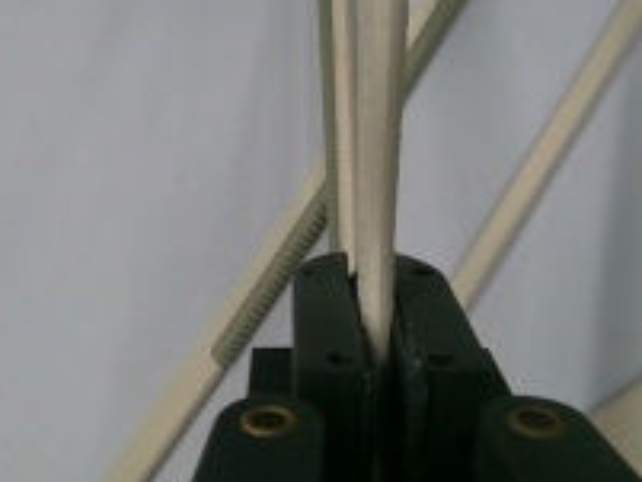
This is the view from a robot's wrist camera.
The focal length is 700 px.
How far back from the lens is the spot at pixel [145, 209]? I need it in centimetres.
22.5 cm
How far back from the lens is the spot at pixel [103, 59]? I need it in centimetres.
26.3 cm
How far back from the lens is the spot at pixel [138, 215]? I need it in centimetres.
22.5 cm
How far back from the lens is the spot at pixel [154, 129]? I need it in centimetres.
23.8 cm
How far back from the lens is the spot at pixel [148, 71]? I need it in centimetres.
25.0 cm
